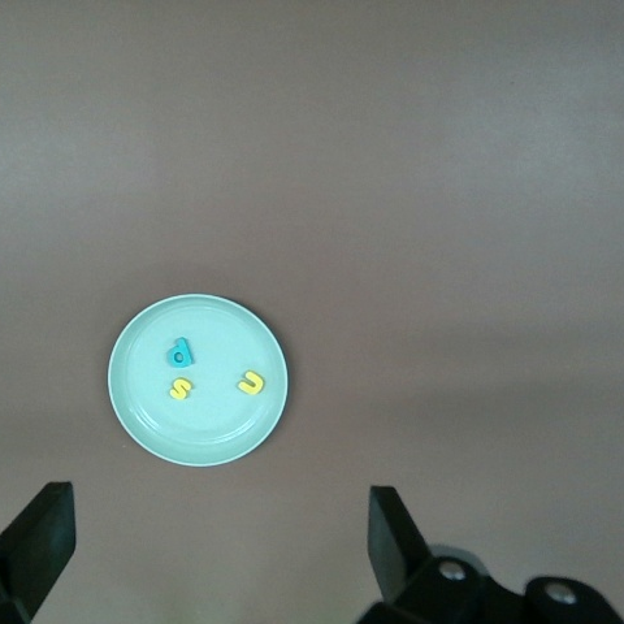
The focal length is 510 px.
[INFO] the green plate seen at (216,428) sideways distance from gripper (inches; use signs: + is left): 1.4
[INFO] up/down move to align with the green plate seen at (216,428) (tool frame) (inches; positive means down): 4.8
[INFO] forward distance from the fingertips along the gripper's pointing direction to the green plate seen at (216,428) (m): 0.411
